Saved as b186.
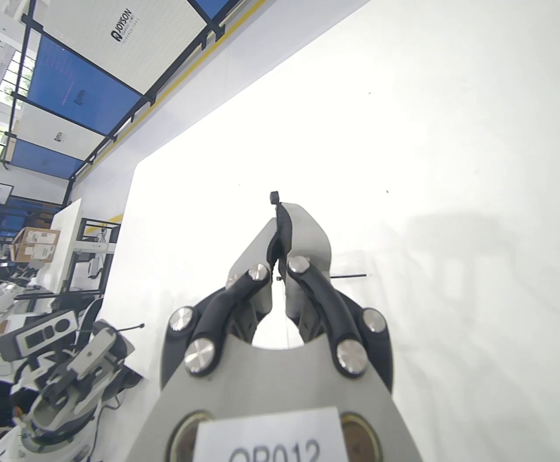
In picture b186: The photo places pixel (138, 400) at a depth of 1.48 m.
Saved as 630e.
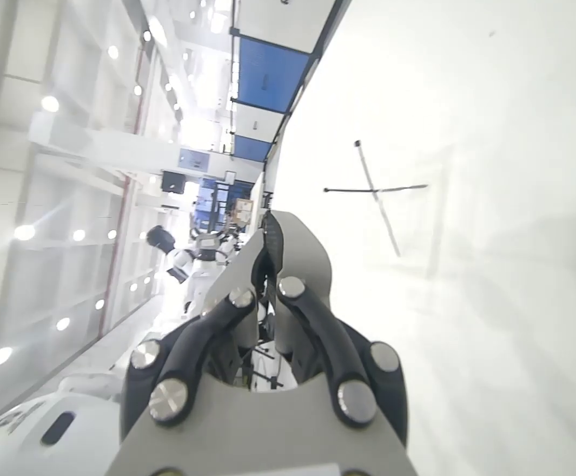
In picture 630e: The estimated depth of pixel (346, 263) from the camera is 0.30 m.
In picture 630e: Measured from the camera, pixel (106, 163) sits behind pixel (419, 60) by 5.04 m.
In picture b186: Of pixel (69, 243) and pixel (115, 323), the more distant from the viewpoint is pixel (69, 243).
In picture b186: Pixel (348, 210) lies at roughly 0.24 m from the camera.
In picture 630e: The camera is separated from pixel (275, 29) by 2.63 m.
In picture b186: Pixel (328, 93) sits 0.29 m from the camera.
